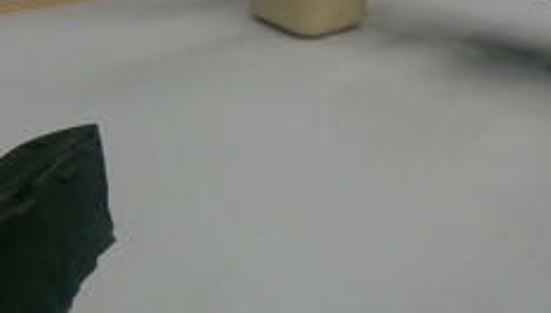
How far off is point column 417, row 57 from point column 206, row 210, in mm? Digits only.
247
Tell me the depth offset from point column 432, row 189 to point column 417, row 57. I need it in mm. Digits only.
148
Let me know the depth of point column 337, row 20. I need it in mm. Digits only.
416
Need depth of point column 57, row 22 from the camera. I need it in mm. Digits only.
408
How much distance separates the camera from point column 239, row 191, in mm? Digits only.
244
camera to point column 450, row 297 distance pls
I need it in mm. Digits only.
196
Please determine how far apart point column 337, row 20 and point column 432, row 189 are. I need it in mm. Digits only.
209
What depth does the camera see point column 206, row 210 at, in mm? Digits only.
231
